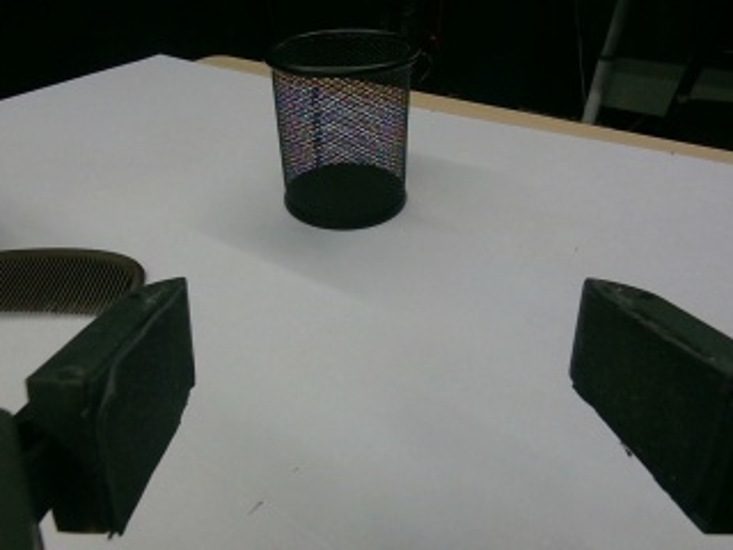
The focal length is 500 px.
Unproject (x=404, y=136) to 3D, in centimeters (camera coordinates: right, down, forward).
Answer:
(2.3, -8.4, 30.3)

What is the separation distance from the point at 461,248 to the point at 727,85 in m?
1.415

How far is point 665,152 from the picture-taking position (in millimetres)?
400

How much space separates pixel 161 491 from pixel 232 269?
133 millimetres

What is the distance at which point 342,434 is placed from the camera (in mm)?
201

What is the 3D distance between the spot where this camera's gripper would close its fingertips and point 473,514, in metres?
0.105

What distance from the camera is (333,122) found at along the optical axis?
0.271 meters

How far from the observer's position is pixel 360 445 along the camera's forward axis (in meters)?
0.196

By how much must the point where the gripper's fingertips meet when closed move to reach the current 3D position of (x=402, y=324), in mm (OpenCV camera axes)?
(15, 16, 137)

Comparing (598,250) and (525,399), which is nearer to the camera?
(525,399)

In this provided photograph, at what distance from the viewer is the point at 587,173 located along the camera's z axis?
374 mm

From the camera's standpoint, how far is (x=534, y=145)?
412 mm

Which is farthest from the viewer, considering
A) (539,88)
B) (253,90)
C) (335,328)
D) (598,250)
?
(539,88)

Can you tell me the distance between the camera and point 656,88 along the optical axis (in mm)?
1434

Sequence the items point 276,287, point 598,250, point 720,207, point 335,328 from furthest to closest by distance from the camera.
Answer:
point 720,207, point 598,250, point 276,287, point 335,328

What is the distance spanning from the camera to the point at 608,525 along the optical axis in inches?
6.85

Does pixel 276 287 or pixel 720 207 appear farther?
pixel 720 207

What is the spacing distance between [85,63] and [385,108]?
4.379 feet

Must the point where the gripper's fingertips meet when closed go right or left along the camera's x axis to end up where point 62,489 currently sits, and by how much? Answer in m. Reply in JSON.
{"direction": "left", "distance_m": 0.043}

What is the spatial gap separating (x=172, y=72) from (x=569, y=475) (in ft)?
1.895

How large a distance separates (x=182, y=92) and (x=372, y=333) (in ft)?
1.316

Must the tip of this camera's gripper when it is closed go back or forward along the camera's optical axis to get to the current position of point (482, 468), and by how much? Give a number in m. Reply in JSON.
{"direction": "forward", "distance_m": 0.077}

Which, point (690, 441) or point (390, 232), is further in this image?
point (390, 232)

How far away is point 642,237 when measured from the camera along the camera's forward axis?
12.22 inches

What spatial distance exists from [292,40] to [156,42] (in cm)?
138.4

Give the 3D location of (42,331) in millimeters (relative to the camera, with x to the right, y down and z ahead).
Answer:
(-164, 29, 242)

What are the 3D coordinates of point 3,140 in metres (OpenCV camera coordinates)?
(-0.320, -0.118, 0.419)
